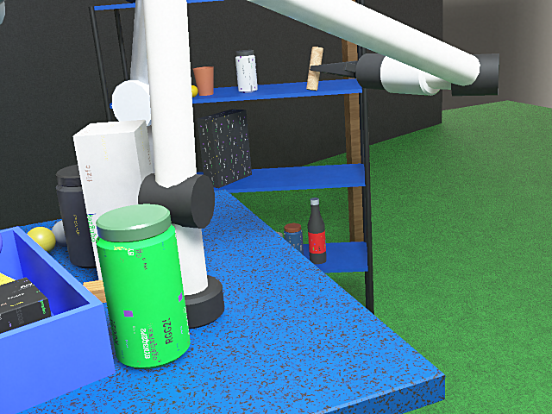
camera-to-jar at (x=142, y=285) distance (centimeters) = 58.4
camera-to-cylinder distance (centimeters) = 112.3
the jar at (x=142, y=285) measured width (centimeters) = 7.2
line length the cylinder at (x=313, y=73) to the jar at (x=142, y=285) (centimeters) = 64.9
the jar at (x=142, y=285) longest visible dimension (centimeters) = 15.8
